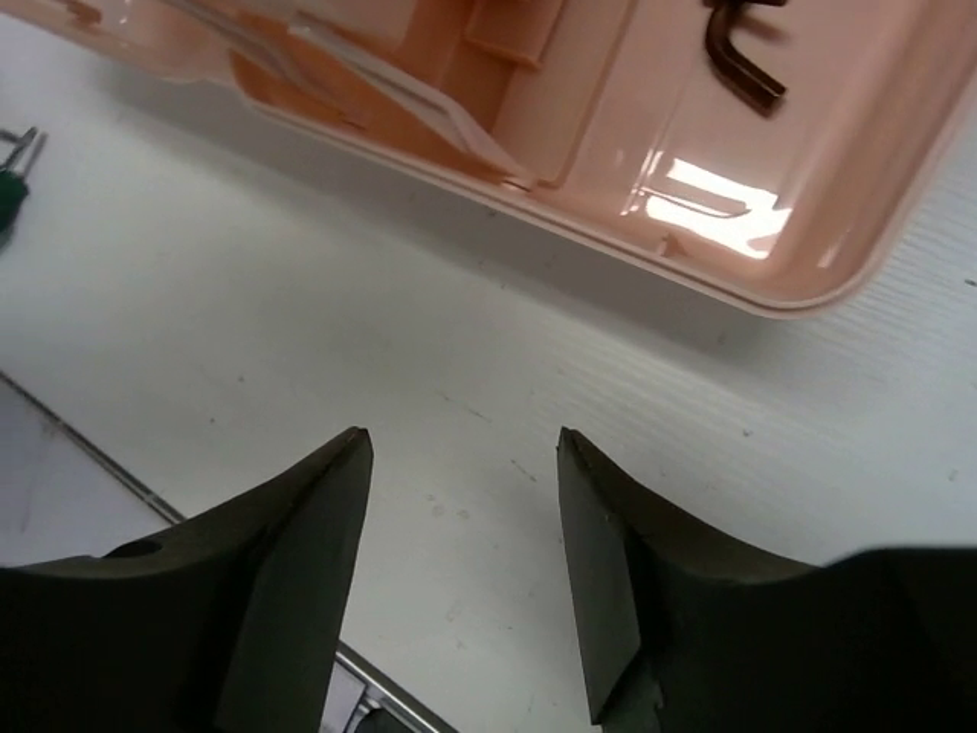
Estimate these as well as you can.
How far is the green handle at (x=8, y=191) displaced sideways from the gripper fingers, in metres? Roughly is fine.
Left 0.33 metres
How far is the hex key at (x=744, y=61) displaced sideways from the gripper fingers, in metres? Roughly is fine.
Right 0.11 metres
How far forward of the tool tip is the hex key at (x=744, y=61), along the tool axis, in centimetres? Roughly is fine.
17 centimetres
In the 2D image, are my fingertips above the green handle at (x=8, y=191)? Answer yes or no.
No
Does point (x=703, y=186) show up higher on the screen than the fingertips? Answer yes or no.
Yes
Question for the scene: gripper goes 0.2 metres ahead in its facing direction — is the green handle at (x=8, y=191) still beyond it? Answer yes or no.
Yes
